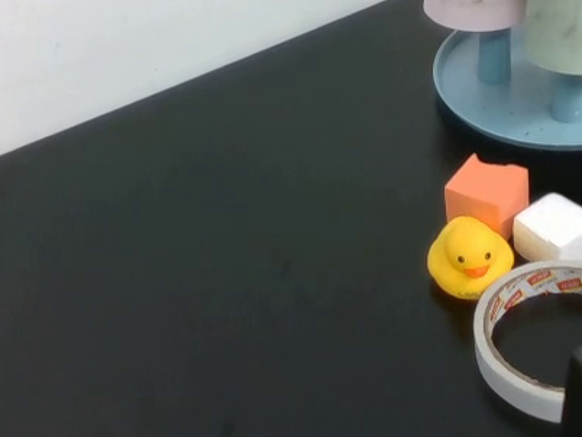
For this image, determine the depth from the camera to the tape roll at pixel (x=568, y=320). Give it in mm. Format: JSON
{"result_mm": 491}
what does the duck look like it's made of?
It looks like soft rubber or vinyl.
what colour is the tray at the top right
Light blue
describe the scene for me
A dark tabletop meets a white surface at the upper left, and most of the table is empty. On the right there's a rubber duck, an orange block, a white block and a roll of tape, which is cut off by the image edge. Above them, a pink and a pale green cup hang upside down on a blue rack.
